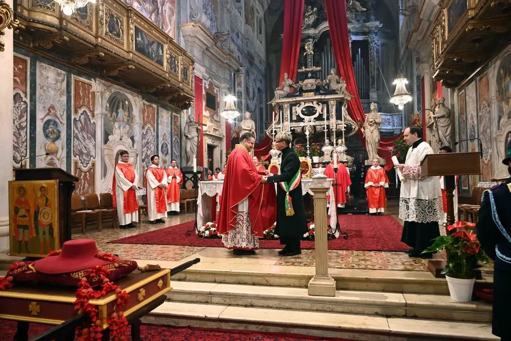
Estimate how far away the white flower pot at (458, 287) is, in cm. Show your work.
Edge pixels: (445, 279), (474, 279)
Physical size ≈ 26.7 cm
Apparent size = 474 - 445 = 29 px
Focal length ≈ 360 px
Distance = focal length * physical size / apparent size = 360 * 26.7 / 29 = 331.4 cm
